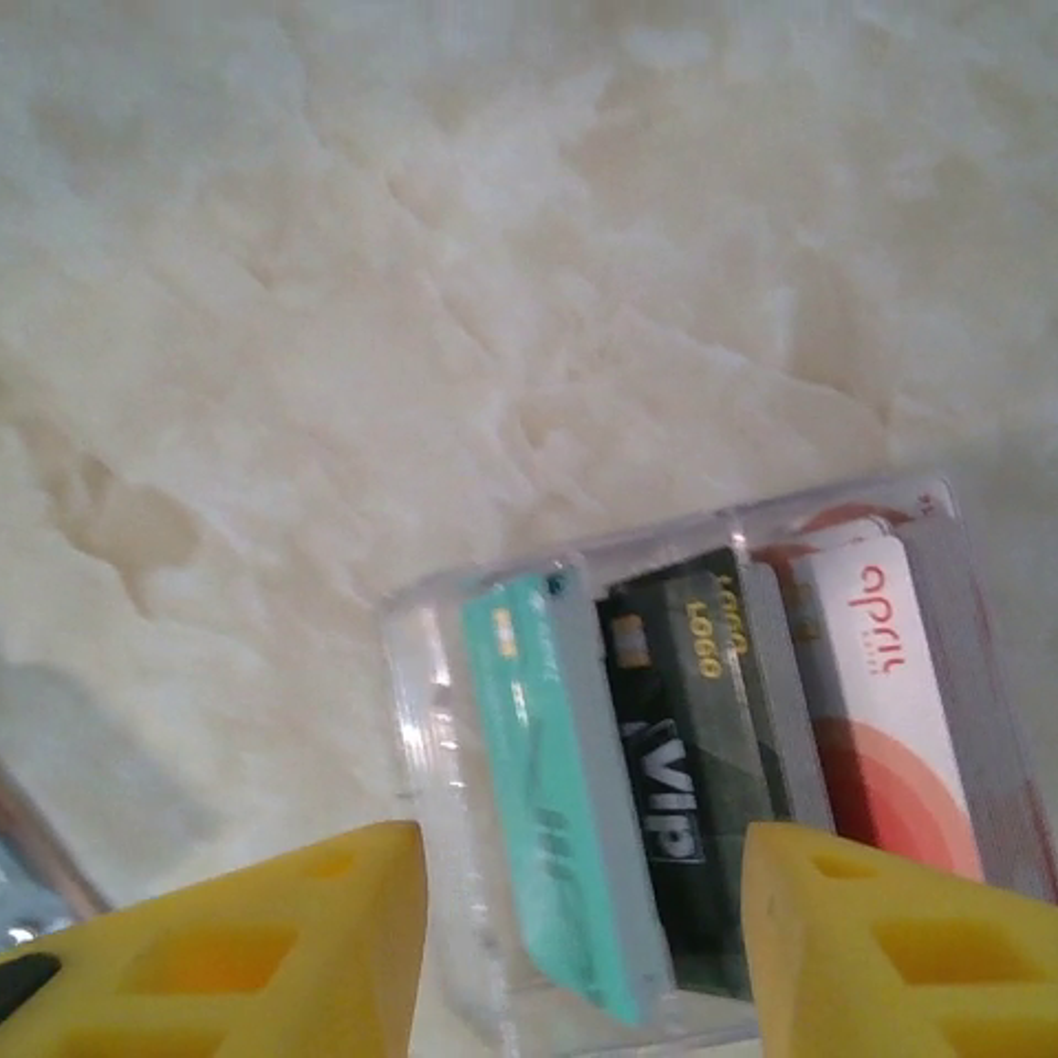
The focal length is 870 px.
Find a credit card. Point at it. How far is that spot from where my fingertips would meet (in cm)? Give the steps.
Where the fingertips would meet: at (588, 865), depth ≈ 9.3 cm
Credit card: at (585, 904), depth ≈ 17.5 cm
Forward = object depth − fingertip depth = 17.5 − 9.3 = 8.2 cm
Right of the fingertips ≈ 0.0 cm
Down from the fingertips ≈ 3.9 cm
Straight-line distance = √(forward² + right² + down²) = √(8.2² + 0.0² + 3.9²) = 9.1 cm
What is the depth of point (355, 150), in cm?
24.5
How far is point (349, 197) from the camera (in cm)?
24.3
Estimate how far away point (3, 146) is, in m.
0.238
